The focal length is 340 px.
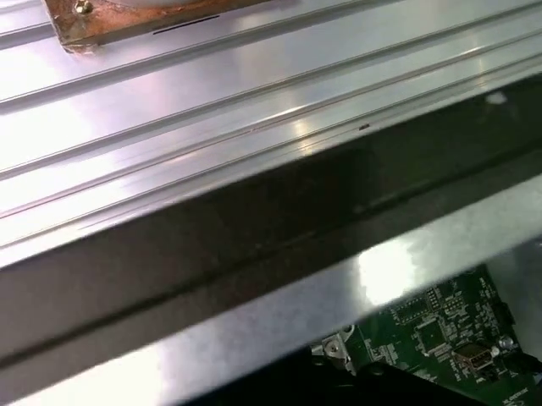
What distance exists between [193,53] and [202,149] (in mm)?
64

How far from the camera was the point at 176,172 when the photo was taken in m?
0.20

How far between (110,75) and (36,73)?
0.137 ft

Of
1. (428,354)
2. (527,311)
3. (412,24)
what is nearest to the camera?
(428,354)

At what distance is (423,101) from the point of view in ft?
0.77

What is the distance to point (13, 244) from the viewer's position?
187mm

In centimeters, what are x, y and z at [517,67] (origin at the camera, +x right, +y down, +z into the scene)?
(18.3, -10.3, 24.6)

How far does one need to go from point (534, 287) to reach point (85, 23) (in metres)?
0.33

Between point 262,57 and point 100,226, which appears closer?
point 100,226

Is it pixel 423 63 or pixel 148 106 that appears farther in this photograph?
pixel 423 63

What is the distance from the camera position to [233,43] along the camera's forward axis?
0.22m

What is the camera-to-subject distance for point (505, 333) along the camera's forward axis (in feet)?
0.65

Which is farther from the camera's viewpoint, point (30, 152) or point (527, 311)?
point (527, 311)

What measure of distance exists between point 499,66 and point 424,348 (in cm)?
20.9

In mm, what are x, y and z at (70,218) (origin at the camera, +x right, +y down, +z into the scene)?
(-115, 7, 193)

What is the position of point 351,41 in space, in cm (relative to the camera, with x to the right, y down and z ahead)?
(5.7, -11.5, 23.2)

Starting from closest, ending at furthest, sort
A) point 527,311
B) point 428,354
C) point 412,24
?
point 428,354 → point 527,311 → point 412,24

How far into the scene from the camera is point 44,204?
0.629ft

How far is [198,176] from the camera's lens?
0.21 metres

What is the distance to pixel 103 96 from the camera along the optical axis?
0.20 meters

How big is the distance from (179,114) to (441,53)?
19.1 cm

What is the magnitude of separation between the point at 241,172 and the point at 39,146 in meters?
0.12

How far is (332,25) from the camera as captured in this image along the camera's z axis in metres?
0.23
